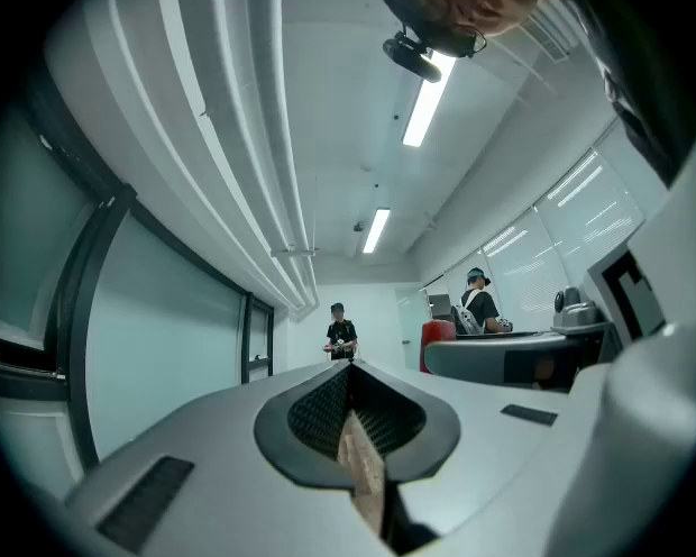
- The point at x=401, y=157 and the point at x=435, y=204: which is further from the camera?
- The point at x=435, y=204 is the farther one.
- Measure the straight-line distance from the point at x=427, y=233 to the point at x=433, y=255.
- About 0.60m.
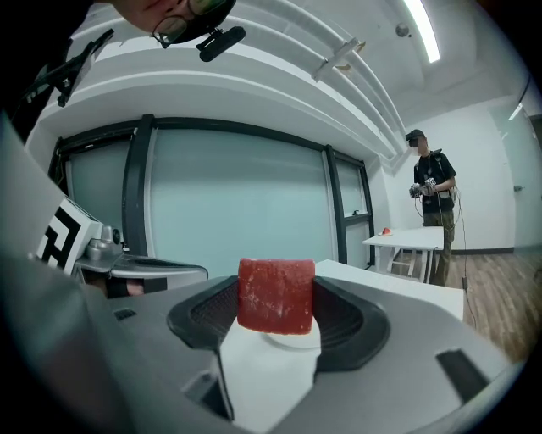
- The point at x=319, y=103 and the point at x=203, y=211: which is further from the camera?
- The point at x=319, y=103 is the farther one.
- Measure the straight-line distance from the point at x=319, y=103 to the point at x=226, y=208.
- About 1.19m.
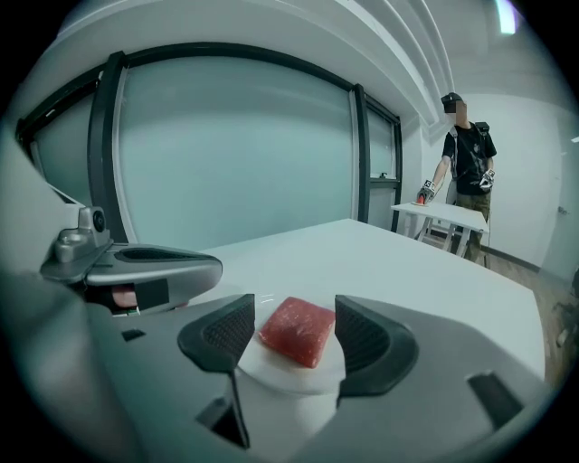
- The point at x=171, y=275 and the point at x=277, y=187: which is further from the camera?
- The point at x=277, y=187 is the farther one.
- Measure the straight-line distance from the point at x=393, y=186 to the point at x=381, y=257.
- About 1.79m.
